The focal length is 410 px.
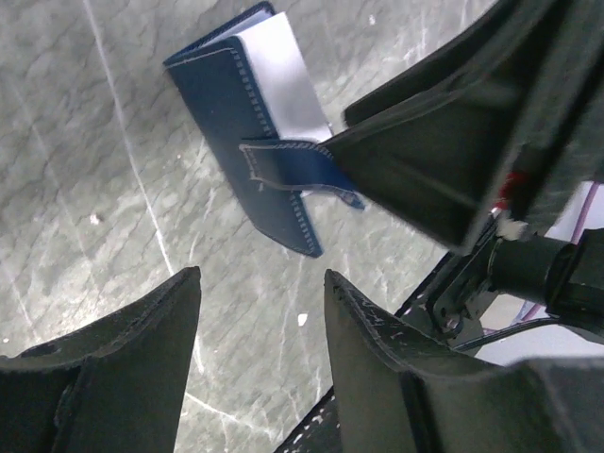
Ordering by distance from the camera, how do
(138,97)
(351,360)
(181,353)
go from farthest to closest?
(138,97), (181,353), (351,360)

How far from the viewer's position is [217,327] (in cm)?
26.4

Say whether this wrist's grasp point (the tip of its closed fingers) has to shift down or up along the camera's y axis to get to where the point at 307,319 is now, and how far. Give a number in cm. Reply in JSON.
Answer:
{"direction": "down", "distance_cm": 5.1}

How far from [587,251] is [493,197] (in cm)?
24.8

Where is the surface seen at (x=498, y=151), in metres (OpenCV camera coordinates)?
(0.065, -0.025, 0.138)

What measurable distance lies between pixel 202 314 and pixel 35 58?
0.542 ft

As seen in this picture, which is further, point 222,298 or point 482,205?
point 222,298

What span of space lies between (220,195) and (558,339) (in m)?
0.521

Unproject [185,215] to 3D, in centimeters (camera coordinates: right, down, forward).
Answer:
(-6.9, -0.6, 23.7)

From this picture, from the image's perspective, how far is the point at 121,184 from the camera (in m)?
0.214

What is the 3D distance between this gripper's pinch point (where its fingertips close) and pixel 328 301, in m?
0.027

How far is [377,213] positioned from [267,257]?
10.1 cm

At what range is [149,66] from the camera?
21.1 centimetres

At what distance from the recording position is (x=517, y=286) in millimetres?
381

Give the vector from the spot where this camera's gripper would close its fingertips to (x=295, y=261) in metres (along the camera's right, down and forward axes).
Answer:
(0.010, 0.007, 0.141)

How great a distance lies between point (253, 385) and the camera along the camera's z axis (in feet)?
0.950

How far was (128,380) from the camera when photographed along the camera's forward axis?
77 mm

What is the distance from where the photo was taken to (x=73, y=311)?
21.2 centimetres

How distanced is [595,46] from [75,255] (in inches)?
8.89

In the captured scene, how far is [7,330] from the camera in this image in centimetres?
19.5

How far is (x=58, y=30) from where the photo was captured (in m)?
0.185

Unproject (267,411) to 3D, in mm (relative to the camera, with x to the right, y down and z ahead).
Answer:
(-26, 139, 302)

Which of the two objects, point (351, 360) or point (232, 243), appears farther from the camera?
point (232, 243)

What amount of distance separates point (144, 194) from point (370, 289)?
0.645 ft

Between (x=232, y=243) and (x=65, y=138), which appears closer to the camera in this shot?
(x=65, y=138)

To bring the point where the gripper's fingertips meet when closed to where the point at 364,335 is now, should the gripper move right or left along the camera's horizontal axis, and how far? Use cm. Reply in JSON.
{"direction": "right", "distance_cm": 2.8}

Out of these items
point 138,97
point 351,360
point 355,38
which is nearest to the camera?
point 351,360
